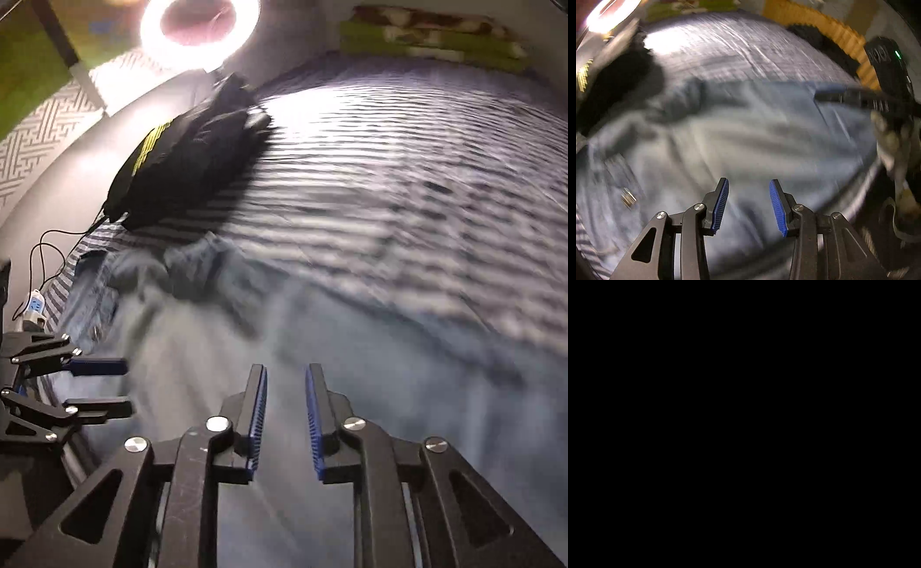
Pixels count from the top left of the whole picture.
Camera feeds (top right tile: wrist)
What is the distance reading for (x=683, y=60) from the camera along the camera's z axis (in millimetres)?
252

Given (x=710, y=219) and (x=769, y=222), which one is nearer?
(x=710, y=219)

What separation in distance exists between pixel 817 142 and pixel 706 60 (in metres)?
0.309

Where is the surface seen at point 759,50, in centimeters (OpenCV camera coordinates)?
(3.2, -29.9, 33.4)

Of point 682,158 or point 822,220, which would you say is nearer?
point 822,220

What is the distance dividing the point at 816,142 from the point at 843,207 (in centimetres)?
12.5

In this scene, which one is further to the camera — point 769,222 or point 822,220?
point 769,222

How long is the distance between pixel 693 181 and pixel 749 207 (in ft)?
0.234

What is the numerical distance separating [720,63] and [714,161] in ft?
0.802

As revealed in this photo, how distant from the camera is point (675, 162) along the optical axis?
0.142 meters

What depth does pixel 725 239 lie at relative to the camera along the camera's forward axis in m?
0.120

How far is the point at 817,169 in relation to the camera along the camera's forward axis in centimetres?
18.1

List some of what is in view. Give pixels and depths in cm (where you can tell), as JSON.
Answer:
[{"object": "striped bed sheet", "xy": [726, 43], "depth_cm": 32.5}, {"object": "metal button", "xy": [627, 199]}, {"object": "large pale-blue denim garment", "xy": [748, 133], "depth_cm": 18.3}]

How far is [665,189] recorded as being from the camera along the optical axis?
0.124 m

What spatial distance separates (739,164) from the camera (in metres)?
0.162

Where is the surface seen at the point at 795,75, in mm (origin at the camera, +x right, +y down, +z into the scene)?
(125, -190, 307)

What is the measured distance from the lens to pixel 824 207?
160 millimetres

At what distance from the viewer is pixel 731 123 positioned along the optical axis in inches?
7.30
